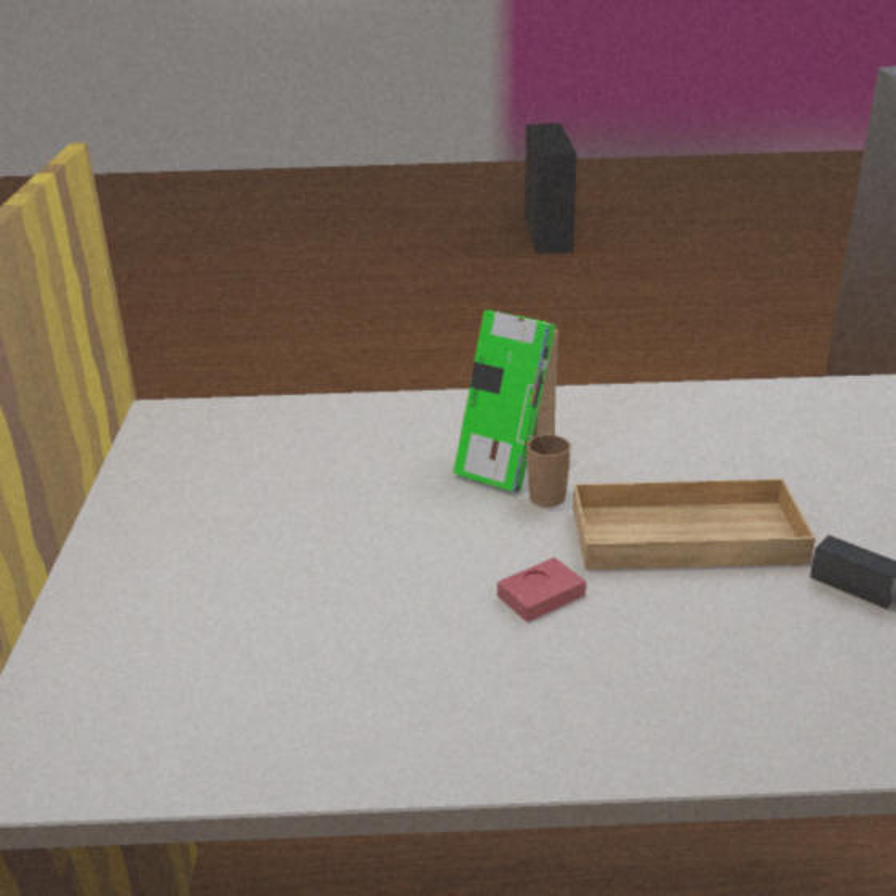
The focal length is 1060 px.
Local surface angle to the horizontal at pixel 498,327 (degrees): 67
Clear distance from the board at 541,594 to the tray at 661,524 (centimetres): 2.7
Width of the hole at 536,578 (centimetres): 2.6
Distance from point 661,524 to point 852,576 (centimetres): 21.1
